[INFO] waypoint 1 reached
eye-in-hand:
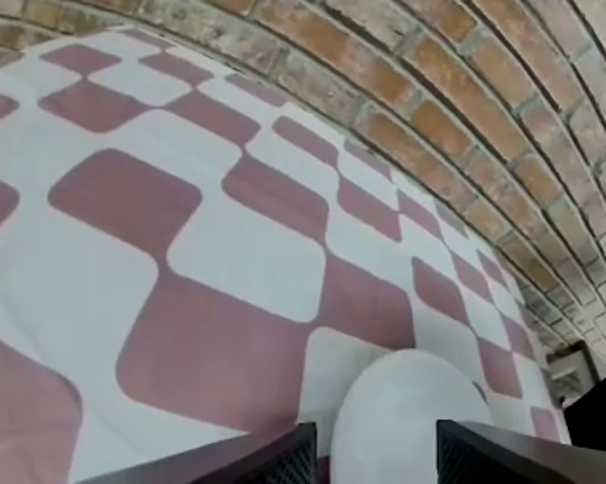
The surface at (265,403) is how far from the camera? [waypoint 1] Approximately 11.2 cm.
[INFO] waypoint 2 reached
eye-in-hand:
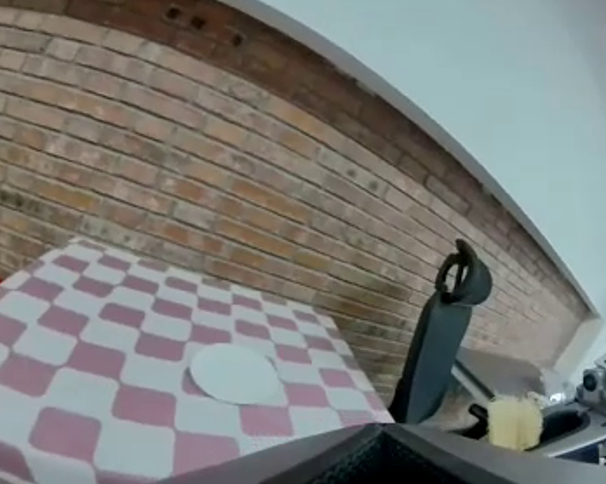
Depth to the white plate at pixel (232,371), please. Approximately 44.4 cm.
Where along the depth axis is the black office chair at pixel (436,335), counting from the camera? Approximately 52.3 cm.
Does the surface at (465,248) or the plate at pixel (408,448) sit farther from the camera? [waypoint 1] The surface at (465,248).
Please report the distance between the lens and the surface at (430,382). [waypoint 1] Approximately 15.3 cm.
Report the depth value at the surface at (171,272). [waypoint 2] Approximately 73.0 cm.
